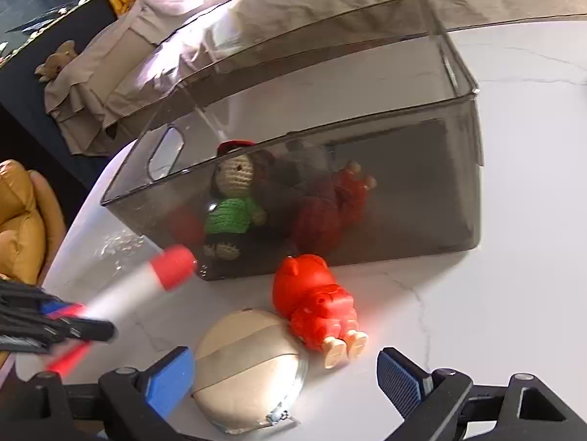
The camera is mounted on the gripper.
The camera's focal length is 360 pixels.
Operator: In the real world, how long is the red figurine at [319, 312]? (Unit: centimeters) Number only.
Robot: 9.3
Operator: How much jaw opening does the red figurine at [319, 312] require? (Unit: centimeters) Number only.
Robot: 4.9
